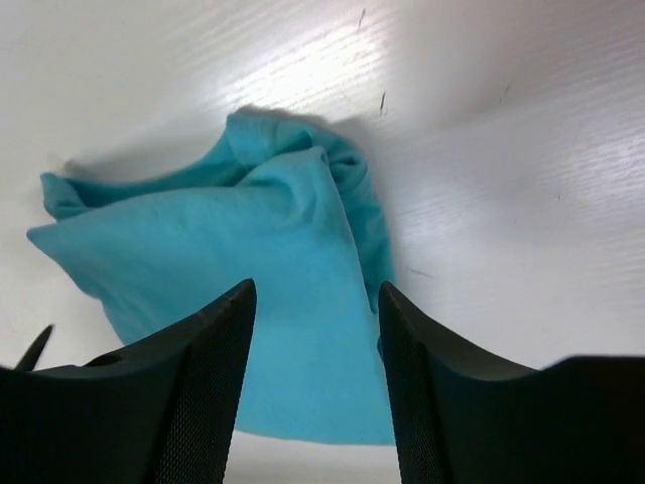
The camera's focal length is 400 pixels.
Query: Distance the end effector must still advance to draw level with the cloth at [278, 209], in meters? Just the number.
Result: 0.044
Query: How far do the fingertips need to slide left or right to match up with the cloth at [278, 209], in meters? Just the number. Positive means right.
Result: -0.018
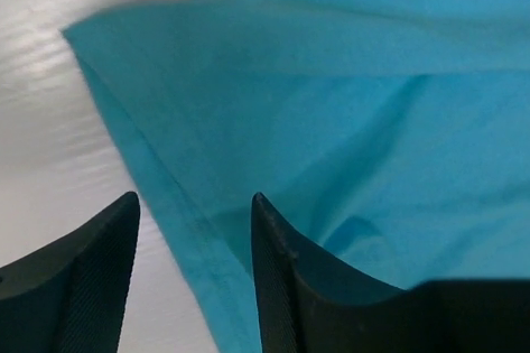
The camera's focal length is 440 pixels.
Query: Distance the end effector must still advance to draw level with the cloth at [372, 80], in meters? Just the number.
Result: 0.062
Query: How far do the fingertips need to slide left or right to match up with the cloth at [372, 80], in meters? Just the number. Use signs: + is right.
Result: +0.076
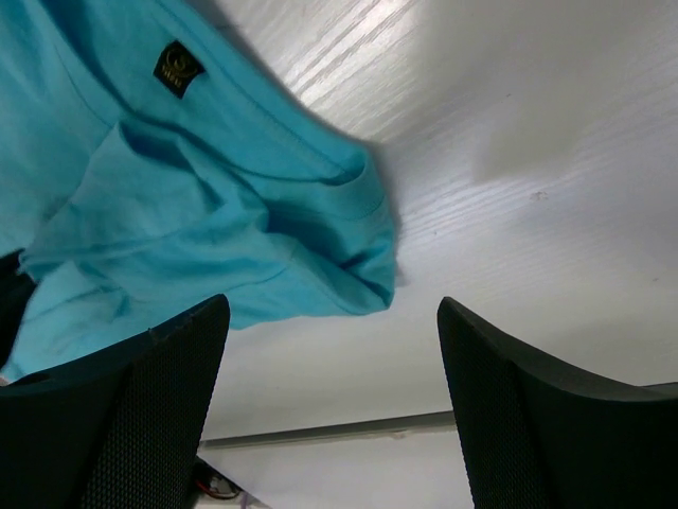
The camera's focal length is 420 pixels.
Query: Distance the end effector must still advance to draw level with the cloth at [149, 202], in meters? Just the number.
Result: 0.083
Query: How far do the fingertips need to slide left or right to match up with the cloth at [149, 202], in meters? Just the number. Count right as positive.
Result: -0.103
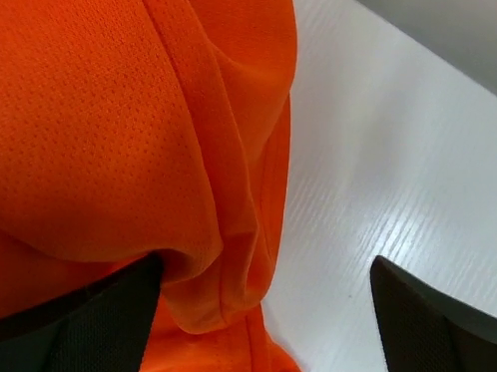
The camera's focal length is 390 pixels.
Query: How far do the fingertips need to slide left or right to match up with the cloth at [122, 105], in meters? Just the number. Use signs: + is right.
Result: -0.029
